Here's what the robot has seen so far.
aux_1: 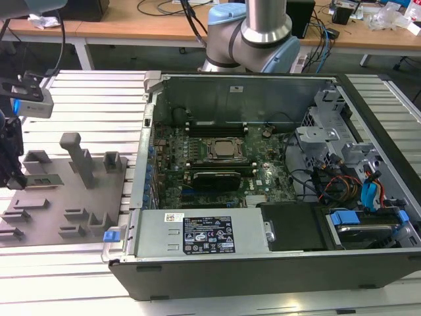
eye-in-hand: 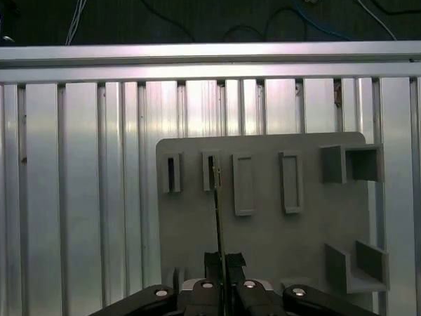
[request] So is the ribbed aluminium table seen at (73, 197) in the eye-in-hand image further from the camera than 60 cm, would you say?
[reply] No
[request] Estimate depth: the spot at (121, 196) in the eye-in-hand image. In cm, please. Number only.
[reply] 27.5
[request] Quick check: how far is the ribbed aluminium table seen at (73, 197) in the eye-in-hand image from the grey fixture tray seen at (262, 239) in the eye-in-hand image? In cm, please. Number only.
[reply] 19.1
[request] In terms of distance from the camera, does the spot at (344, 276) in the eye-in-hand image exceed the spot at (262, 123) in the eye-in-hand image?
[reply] No
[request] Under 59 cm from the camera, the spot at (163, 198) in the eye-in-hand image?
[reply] Yes
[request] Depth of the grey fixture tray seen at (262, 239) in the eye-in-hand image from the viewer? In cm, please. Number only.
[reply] 26.9
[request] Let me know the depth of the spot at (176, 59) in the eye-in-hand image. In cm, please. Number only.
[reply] 28.3
